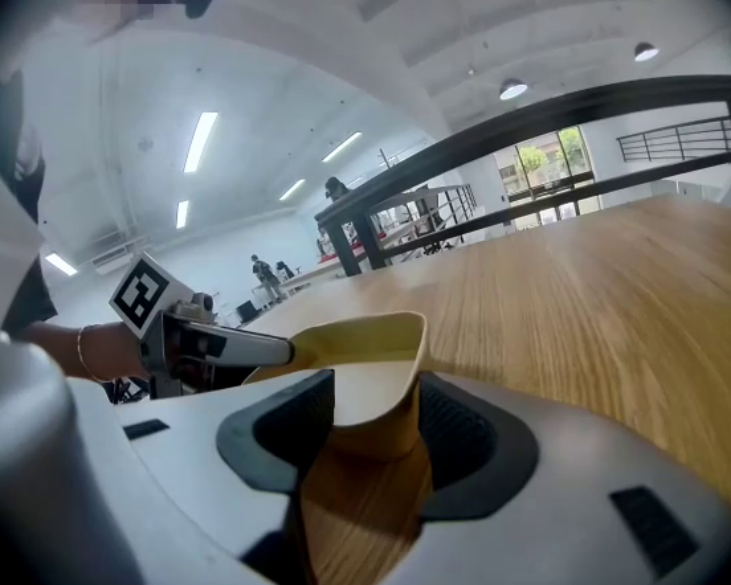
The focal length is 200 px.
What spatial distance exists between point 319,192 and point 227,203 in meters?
2.924

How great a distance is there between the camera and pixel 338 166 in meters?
5.347

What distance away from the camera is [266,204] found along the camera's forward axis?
6.059 m

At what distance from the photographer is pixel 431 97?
3.249 m

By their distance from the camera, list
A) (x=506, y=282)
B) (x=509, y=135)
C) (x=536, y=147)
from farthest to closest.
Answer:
(x=536, y=147), (x=509, y=135), (x=506, y=282)

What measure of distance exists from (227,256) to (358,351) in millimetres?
6652

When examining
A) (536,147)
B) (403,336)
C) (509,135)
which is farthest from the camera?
(536,147)

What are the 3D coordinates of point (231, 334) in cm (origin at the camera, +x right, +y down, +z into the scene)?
(-12.0, 3.9, 16.2)

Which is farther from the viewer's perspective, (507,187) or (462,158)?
(507,187)

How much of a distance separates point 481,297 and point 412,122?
11.331 ft

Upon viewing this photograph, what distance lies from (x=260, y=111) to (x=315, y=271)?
11.729ft

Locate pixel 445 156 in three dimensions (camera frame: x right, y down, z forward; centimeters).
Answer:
(20.4, -34.5, 42.4)

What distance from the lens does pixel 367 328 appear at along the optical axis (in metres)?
0.160

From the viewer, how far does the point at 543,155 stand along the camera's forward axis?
4139 millimetres

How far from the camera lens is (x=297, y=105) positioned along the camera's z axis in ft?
9.153

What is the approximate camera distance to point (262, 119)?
2.782 metres

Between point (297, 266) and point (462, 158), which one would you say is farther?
point (297, 266)

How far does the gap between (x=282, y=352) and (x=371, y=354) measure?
84 mm

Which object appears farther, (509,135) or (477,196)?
(477,196)

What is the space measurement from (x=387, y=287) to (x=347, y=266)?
442mm

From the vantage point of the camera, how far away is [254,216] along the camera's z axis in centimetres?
590.5

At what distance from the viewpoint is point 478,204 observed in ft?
19.319

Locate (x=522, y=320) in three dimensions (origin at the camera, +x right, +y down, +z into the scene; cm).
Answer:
(13.9, 2.8, 15.0)
